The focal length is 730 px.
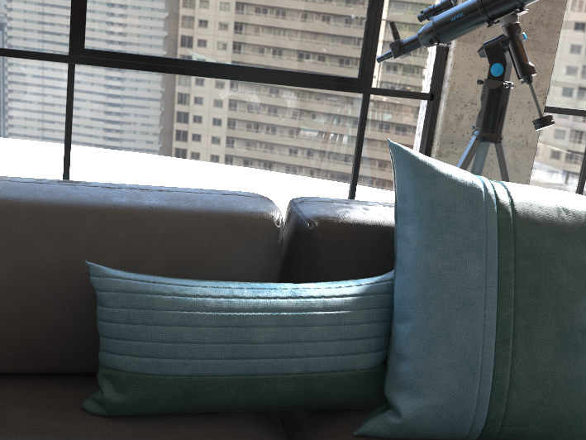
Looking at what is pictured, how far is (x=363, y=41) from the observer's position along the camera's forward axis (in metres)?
2.91

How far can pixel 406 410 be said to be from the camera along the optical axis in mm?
1168

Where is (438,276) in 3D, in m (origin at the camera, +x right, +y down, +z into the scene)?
(0.24, 0.09, 1.22)

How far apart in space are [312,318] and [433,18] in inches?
60.3

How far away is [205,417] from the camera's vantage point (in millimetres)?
1202

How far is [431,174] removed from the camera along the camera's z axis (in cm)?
129

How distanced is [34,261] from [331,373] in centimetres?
53

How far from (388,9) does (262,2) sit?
0.51 metres

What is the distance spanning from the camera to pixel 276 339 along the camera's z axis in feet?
3.90

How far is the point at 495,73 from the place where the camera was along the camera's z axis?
2339mm

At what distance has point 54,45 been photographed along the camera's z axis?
2.63 metres

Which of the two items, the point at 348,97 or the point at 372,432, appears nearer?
the point at 372,432

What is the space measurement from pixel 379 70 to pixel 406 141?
1.06ft

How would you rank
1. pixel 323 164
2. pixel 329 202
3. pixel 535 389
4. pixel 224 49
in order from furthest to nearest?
pixel 323 164 → pixel 224 49 → pixel 329 202 → pixel 535 389

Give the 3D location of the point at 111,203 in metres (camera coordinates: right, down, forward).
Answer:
(-0.32, -0.03, 1.28)

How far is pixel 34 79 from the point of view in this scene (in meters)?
2.64

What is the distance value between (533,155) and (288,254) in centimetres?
205

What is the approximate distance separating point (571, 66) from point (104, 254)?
2.56 m

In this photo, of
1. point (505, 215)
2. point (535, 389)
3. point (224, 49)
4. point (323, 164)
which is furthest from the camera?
point (323, 164)

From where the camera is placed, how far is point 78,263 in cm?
124

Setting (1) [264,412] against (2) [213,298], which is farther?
(1) [264,412]

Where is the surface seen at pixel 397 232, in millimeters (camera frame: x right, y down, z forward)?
(186, 23, 1305)

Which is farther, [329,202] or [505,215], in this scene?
[329,202]
